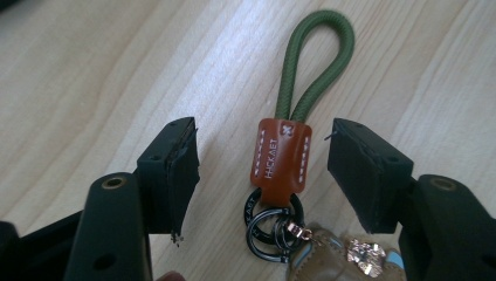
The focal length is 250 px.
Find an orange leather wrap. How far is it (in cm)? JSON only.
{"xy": [277, 175], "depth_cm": 11.7}
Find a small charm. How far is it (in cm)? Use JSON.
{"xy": [365, 253], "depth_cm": 12.1}
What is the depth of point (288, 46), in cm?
13.0
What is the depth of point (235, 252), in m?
0.123
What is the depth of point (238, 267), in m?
0.123
